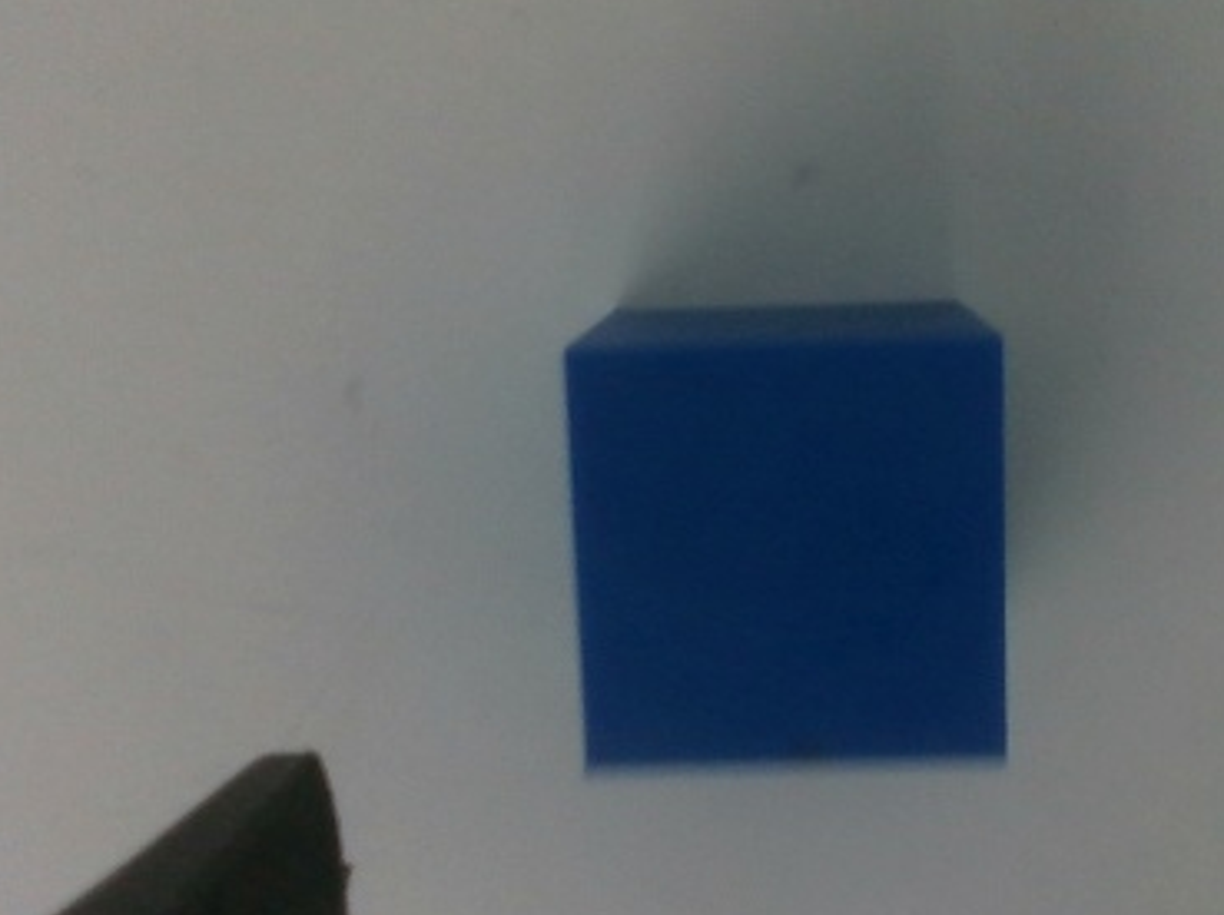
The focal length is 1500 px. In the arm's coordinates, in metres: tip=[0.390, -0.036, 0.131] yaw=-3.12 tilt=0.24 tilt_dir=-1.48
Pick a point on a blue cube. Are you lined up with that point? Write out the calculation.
Blue cube: at (791, 535)
Where the gripper would land: (821, 658)
Offset right in the image ≈ -0.003 m
Offset up in the image ≈ 0.015 m
Image right, in the arm's axes = (cos(yaw), sin(yaw)) = (cos(-3.12), sin(-3.12)) = (-1.000, -0.022)
Image up, in the arm's axes = (-sin(yaw), cos(yaw)) = (0.022, -1.000)
Move = offset right × image right + offset up × image up = -0.003 × (-1.000, -0.022) + 0.015 × (0.022, -1.000) = (0.003, -0.015) m
Target = tip + move = (0.390, -0.036) + (0.003, -0.015) = (0.393, -0.051) m
Distance to move = √(0.003² + (-0.015)²) = 0.015 m
Lined up (within 0.02 m)? 0.015 < 0.02, so yes
